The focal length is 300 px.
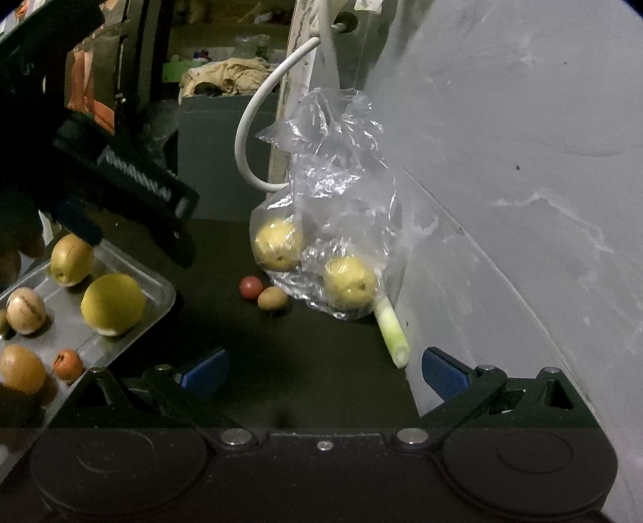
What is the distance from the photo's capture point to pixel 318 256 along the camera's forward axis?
30.4cm

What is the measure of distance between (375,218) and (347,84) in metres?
0.398

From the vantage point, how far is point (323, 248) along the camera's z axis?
30.0 cm

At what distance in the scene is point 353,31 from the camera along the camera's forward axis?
0.450 m

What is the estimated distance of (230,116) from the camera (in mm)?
867

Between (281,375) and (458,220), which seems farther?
(281,375)

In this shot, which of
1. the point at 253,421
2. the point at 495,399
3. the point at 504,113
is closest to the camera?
the point at 495,399

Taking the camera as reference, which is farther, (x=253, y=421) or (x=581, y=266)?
(x=253, y=421)

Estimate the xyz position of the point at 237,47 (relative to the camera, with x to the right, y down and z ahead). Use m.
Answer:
(-0.522, -1.374, 1.351)

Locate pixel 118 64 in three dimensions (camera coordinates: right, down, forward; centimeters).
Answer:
(-99.0, -101.9, 89.7)

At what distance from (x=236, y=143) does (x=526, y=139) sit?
0.454 m

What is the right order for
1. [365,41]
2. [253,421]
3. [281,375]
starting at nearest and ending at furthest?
[253,421] < [281,375] < [365,41]

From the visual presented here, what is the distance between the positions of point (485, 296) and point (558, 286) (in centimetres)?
6.0

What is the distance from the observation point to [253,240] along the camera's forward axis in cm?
33.7

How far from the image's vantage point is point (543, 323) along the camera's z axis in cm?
12.6

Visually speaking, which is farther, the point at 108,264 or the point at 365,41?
the point at 365,41

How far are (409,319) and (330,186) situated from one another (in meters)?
0.144

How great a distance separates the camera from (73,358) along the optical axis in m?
0.178

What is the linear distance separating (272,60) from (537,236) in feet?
6.112

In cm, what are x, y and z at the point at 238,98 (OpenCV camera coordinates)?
(-28.6, -58.9, 83.8)

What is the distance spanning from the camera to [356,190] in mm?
261

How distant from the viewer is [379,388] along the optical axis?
0.249 metres

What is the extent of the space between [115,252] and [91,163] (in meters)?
0.271
